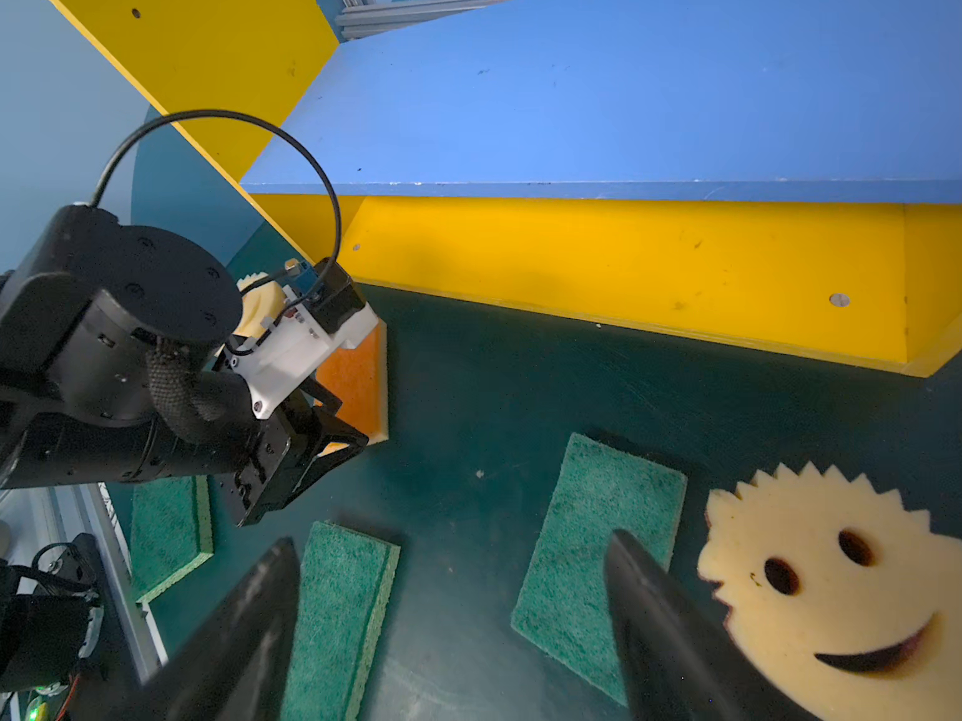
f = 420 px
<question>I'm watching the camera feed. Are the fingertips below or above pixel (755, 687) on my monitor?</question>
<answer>above</answer>
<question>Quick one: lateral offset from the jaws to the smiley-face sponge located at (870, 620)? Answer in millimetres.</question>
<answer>184 right</answer>
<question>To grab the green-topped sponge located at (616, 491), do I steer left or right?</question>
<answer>right</answer>
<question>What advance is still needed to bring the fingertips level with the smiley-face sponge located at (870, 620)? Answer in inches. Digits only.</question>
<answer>1.6</answer>
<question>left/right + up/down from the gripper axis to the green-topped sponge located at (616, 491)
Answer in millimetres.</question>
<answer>107 right, 118 down</answer>
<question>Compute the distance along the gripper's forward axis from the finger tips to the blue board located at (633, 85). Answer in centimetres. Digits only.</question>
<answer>21.4</answer>
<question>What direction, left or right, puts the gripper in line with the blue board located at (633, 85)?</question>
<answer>right</answer>
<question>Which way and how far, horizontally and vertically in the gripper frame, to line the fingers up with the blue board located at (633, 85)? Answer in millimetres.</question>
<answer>114 right, 88 up</answer>
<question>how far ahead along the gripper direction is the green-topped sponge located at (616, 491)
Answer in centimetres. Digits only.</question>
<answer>12.1</answer>
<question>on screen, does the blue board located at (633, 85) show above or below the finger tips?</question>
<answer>above</answer>
